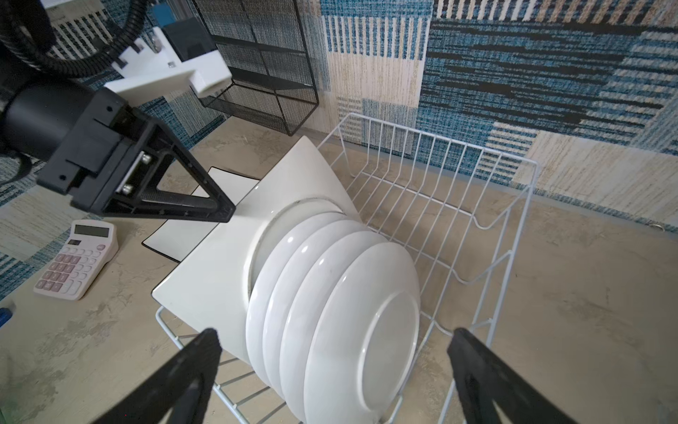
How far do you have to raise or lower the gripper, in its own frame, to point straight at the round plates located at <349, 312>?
0.080 meters down
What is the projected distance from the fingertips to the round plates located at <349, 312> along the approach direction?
Around 0.086 meters
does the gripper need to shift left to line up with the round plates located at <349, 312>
No
